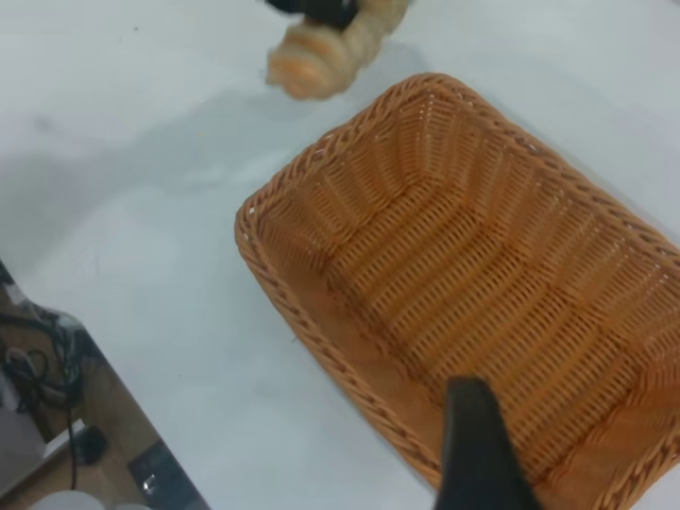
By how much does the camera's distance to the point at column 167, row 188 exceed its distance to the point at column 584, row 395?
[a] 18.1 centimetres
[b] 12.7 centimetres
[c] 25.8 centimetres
b
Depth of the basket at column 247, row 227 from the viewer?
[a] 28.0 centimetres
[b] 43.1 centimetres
b
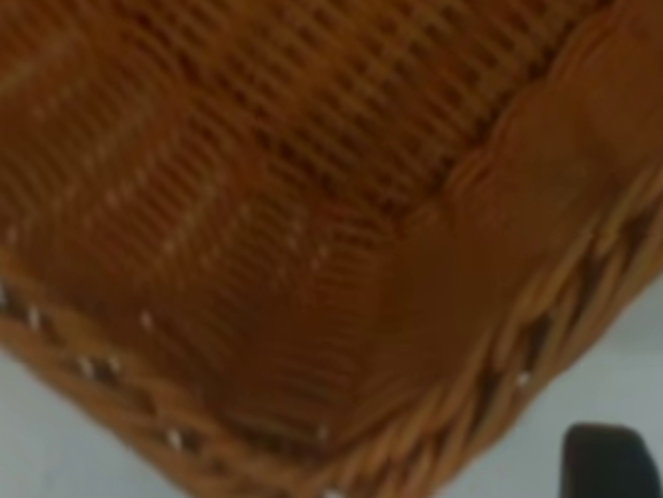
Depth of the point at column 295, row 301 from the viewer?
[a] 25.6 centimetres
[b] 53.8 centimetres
a
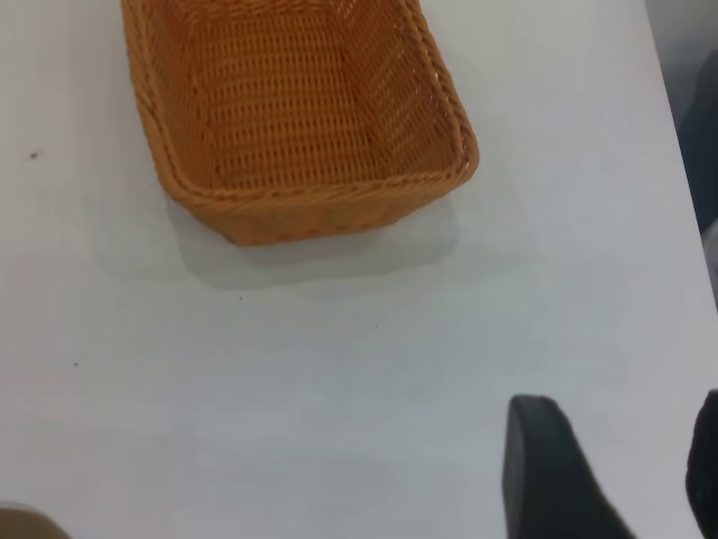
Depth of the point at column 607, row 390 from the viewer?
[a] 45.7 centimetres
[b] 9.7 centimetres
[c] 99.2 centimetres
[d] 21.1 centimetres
a
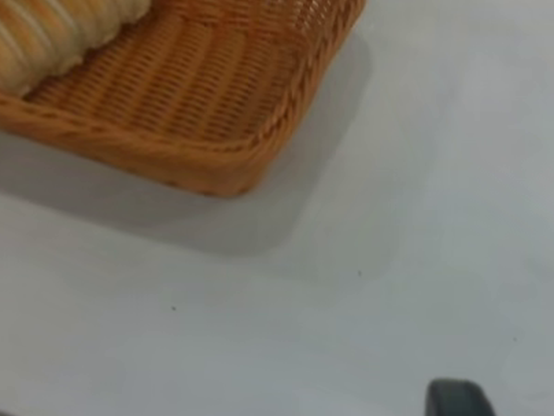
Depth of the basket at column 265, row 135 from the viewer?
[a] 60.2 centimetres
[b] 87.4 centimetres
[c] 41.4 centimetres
c
